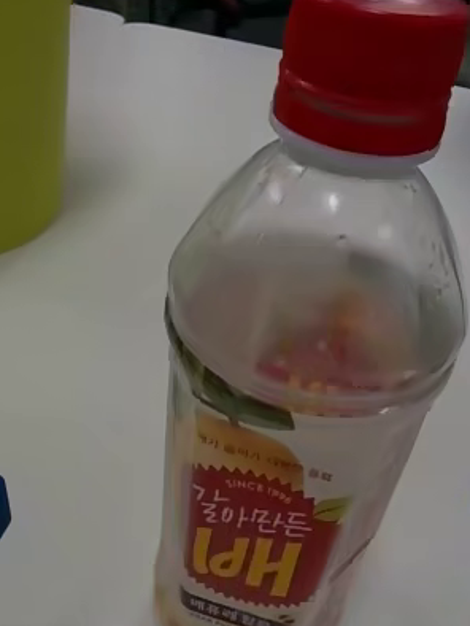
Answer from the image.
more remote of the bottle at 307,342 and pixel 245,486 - pixel 245,486
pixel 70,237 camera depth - 0.41 m
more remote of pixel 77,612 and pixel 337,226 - pixel 77,612
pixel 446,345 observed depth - 0.13 m
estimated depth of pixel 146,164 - 0.50 m
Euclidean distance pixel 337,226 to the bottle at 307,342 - 0.02 m
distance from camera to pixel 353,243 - 0.11 m
